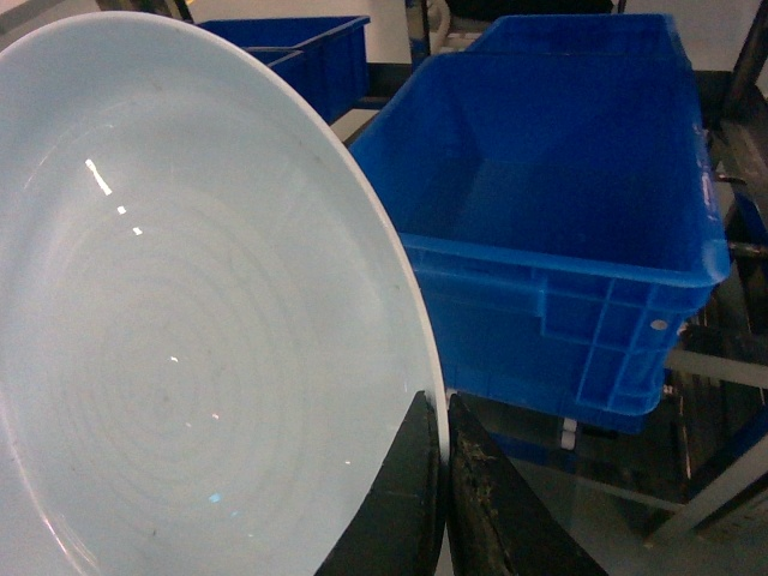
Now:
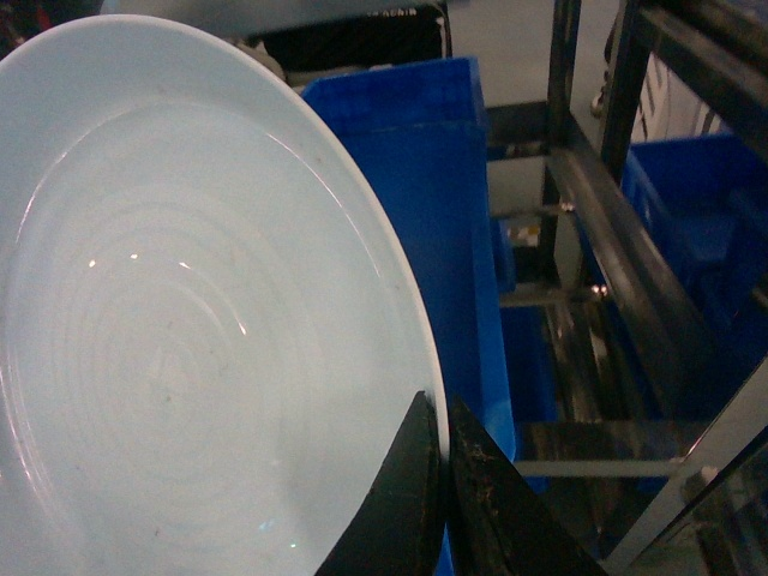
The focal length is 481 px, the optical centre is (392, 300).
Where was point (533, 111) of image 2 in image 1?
[715, 79]
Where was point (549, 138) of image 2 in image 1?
[722, 113]
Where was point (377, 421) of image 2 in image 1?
moved
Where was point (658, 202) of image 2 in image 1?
out of view
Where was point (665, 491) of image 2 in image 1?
out of view
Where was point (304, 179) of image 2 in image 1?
moved
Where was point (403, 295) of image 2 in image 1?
moved
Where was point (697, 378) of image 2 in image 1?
out of view
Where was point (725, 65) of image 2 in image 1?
out of view
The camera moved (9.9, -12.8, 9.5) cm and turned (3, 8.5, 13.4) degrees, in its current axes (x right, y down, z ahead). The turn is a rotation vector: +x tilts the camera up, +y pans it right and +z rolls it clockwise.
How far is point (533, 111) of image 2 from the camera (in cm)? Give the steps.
In image 1: (715, 79)
Lens distortion: small
Corrected for the turn = (715, 79) rotated by (-3, -8.5, -13.4) degrees = (565, 70)
Shift in y = 70 - 111 = -41 px
Pixels from centre = 70 - 300 = -230 px
Depth = (focal length * move down - pixels from centre * move ahead) / shift = (481 * (-12.8) - (-230) * 9.5) / (-41) = (-6156.8 - (-2185)) / (-41) = -3971.8 / (-41) = 96.9 cm
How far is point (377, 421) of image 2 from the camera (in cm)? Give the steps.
In image 1: it moved, so can't triangulate
Depth by eye: about 10.1 cm
